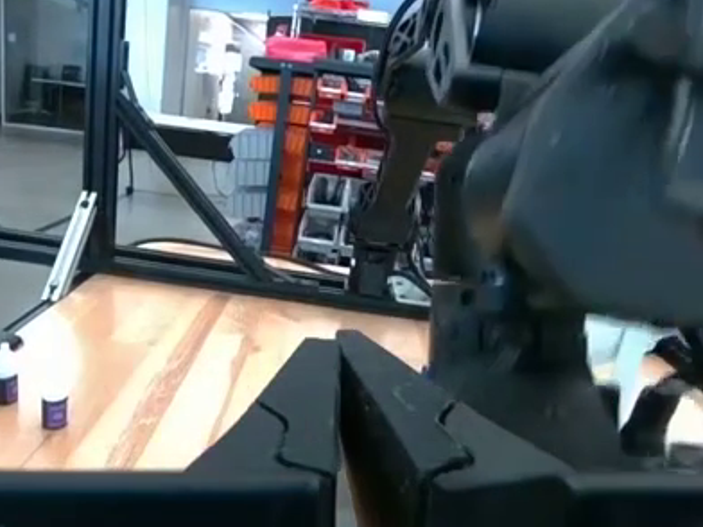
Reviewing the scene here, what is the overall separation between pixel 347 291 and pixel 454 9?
1.782 ft

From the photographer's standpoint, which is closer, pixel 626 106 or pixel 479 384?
pixel 626 106

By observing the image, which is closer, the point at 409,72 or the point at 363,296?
the point at 409,72

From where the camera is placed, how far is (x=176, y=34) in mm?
4158

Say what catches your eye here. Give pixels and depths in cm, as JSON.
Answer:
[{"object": "loose bottles", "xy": [6, 386], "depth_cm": 42.1}]

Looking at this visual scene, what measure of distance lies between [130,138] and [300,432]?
78.5cm

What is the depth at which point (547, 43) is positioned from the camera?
0.727ft

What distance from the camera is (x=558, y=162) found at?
0.492 feet

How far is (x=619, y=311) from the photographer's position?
152 millimetres

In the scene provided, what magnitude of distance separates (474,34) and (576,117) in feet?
0.284

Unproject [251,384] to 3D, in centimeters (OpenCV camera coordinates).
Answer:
(-9.2, 11.0, 52.6)

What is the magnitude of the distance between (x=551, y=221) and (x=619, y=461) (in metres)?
0.076

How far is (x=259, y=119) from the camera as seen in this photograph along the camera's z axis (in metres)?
2.578

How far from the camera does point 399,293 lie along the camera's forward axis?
2.496ft

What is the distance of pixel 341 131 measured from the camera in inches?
92.58

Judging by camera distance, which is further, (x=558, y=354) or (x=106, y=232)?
(x=106, y=232)

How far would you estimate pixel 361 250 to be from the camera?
74.4 centimetres

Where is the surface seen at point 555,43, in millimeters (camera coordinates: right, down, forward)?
(74, -81, 222)
